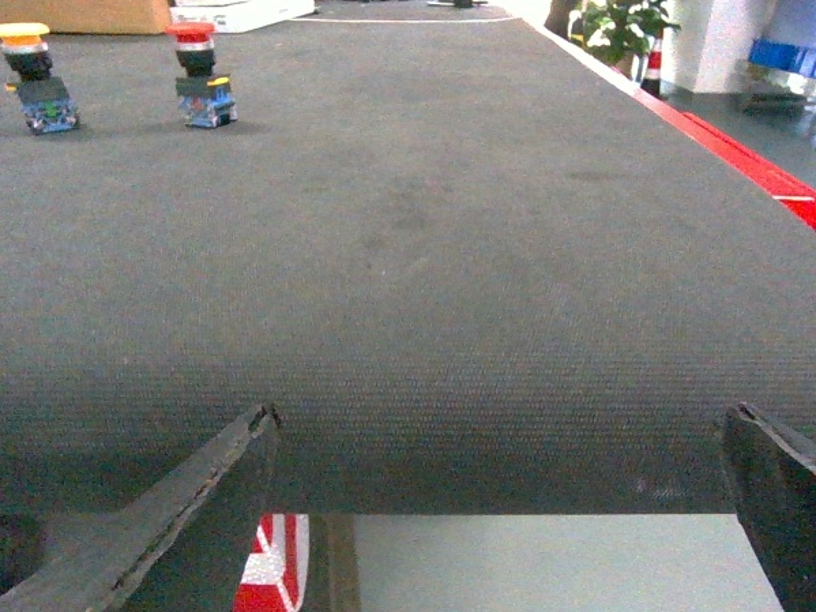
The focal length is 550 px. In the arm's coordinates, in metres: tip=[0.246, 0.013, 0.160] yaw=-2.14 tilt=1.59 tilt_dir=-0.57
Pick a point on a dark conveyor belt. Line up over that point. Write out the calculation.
Dark conveyor belt: pixel (497, 295)
Going straight down, the gripper lands at: (481, 594)
Offset right in the image ≈ 0.012 m
Offset up in the image ≈ 0.135 m
Image right, in the arm's axes = (cos(yaw), sin(yaw)) = (cos(-2.14), sin(-2.14)) = (-0.539, -0.842)
Image up, in the arm's axes = (-sin(yaw), cos(yaw)) = (0.842, -0.539)
Move = offset right * image right + offset up * image up = 0.012 * (-0.539, -0.842) + 0.135 * (0.842, -0.539) = (0.107, -0.083) m
Goal = tip + move = (0.246, 0.013) + (0.107, -0.083) = (0.353, -0.070) m
Length of the move = sqrt(0.107^2 + (-0.083)^2) = 0.135 m
Lined up already (within 0.02 m)? 0.135 >= 0.02, so no
